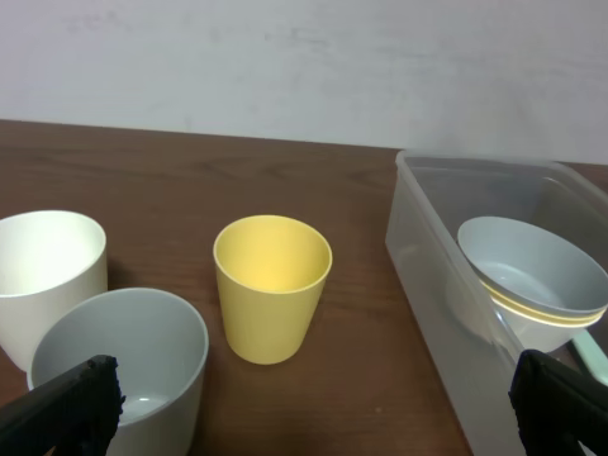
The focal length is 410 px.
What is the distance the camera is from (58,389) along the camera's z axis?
7.9 centimetres

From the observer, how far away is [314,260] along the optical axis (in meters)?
0.279

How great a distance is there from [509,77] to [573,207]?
0.944ft

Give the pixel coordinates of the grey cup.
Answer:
(123, 367)

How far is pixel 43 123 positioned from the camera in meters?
0.556

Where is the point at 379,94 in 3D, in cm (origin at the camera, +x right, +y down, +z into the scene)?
(10.6, -18.8, 57.9)

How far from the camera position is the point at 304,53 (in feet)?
1.772

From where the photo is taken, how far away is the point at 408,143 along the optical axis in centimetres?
62.8

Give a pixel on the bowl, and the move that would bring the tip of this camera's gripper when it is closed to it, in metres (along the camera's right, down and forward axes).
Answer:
[535, 274], offset (0.207, 0.007, 0.268)

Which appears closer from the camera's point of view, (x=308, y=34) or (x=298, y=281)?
(x=298, y=281)

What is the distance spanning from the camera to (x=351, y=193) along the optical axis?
0.508 m

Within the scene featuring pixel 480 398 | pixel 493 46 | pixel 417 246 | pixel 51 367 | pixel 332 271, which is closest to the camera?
pixel 51 367

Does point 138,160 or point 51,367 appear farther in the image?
point 138,160

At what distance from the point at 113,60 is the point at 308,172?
0.943 feet

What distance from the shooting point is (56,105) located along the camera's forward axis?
0.551 metres

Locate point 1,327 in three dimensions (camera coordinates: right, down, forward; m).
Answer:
(-0.168, 0.055, 0.228)

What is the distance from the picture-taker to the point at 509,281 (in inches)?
14.40

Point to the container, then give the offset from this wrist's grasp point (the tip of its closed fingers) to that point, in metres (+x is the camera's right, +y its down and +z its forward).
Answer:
(432, 253), offset (0.092, -0.015, 0.199)

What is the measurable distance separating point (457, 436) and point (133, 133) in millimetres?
523

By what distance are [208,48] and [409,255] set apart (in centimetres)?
37.5
